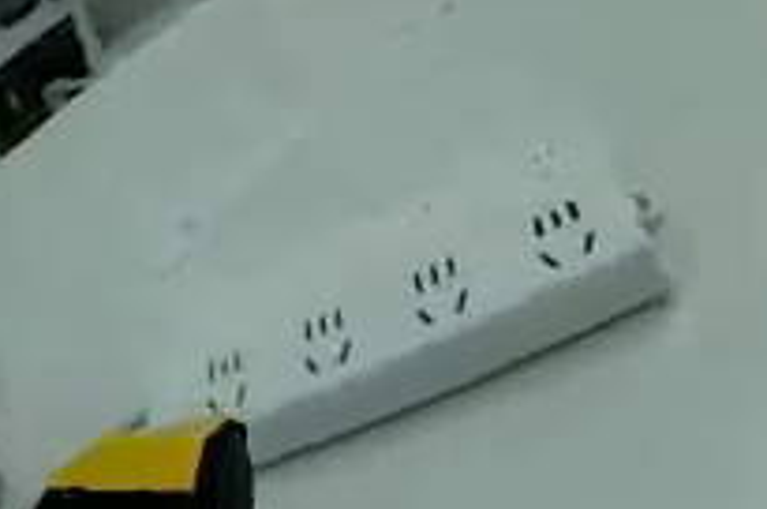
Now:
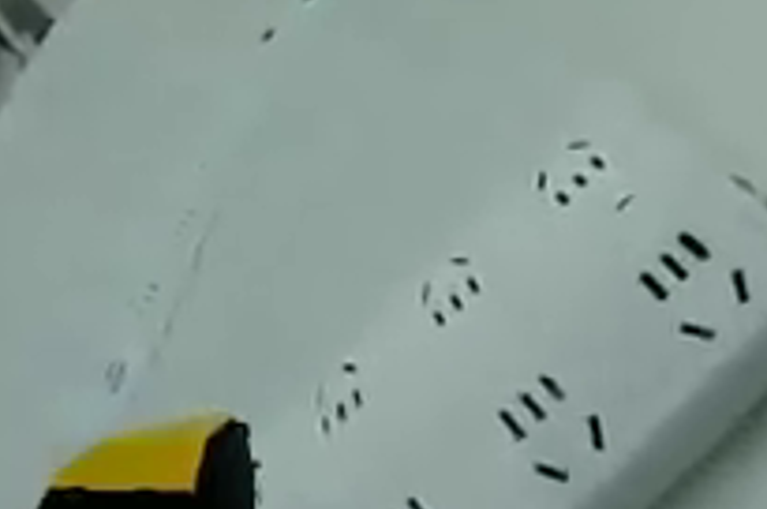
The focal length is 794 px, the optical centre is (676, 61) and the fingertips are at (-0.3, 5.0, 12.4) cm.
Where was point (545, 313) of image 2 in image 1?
[474, 222]
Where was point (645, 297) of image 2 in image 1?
[529, 231]
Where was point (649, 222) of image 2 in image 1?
[555, 189]
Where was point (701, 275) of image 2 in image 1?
[569, 228]
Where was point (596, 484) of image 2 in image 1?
[451, 333]
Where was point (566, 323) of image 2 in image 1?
[480, 232]
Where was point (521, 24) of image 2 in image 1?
[570, 73]
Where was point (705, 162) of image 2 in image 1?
[614, 175]
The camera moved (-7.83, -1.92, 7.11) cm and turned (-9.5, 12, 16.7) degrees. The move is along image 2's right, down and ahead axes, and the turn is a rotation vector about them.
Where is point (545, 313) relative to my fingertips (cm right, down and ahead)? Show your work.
Match in image 1: (474, 222)
Lens distortion: small
Corrected for the turn = (474, 222) rotated by (9.5, -12, -16.7) degrees = (334, 174)
Shift in x = 334 - 545 = -211 px
Pixels from centre = 334 - 676 = -342 px
Depth = (focal length * move right - pixels from centre * move ahead) / shift = (794 * (-7.83) - (-342) * 7.11) / (-211) = (-6217.02 - (-2431.62)) / (-211) = -3785.4 / (-211) = 17.9 cm
Right of the camera: about -3.1 cm
Down from the camera: about 6.0 cm
From the fingertips = (right, down, depth) - fingertips = (-3.1, 6.0, 17.9) - (-0.3, 5.0, 12.4) = (-2.8, 1.0, 5.5) cm
Between the fingers? no
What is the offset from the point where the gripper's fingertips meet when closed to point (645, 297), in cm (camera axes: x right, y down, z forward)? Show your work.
Match in image 1: (529, 231)
Lens distortion: small
Corrected for the turn = (529, 231) rotated by (9.5, -12, -16.7) degrees = (395, 164)
Shift in x = 395 - 645 = -250 px
Pixels from centre = 395 - 676 = -281 px
Depth = (focal length * move right - pixels from centre * move ahead) / shift = (794 * (-7.83) - (-281) * 7.11) / (-250) = (-6217.02 - (-1997.91)) / (-250) = -4219.11 / (-250) = 16.9 cm
Right of the camera: about -0.7 cm
Down from the camera: about 5.2 cm
From the fingertips = (right, down, depth) - fingertips = (-0.7, 5.2, 16.9) - (-0.3, 5.0, 12.4) = (-0.4, 0.2, 4.5) cm
Between the fingers? no
